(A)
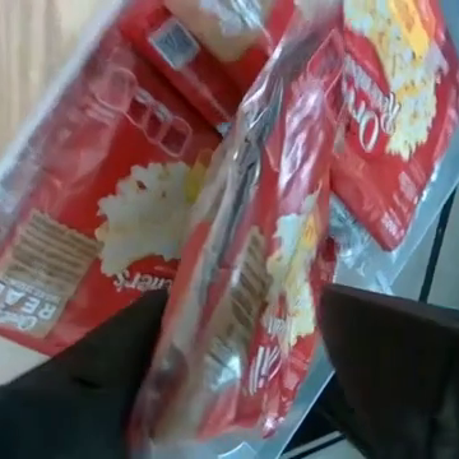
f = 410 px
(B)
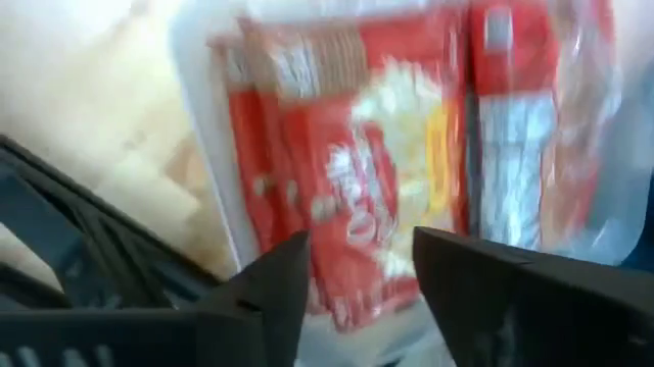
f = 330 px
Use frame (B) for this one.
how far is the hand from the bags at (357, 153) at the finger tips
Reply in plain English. Looks like 5.2 centimeters.
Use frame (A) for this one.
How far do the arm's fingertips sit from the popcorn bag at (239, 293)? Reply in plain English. The gap is 1.1 centimeters.
